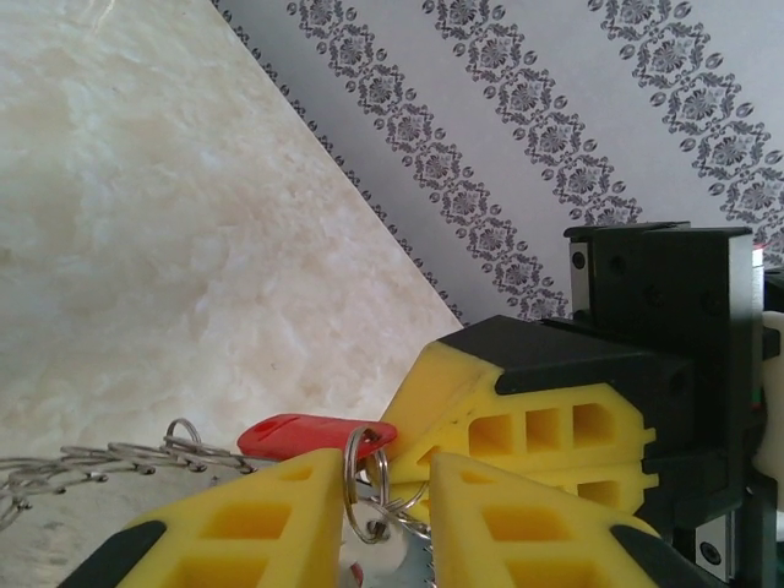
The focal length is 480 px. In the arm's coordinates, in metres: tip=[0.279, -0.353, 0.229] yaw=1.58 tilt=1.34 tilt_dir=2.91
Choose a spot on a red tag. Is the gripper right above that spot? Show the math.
Red tag: pixel (314, 434)
Where the gripper would land: below the image
Gap right in the image ≈ -0.002 m
Gap up in the image ≈ 0.016 m
Image right, in the arm's axes = (cos(yaw), sin(yaw)) = (cos(1.58), sin(1.58)) = (-0.009, 1.000)
Image up, in the arm's axes = (-sin(yaw), cos(yaw)) = (-1.000, -0.009)
Move = gap right × image right + gap up × image up = -0.002 × (-0.009, 1.000) + 0.016 × (-1.000, -0.009) = (-0.016, -0.002) m
Goal = tip + move = (0.279, -0.353) + (-0.016, -0.002) = (0.263, -0.355) m
Length of the move = √((-0.016)² + (-0.002)²) = 0.016 m
Lined up (within 0.02 m)? 0.016 < 0.02, so yes
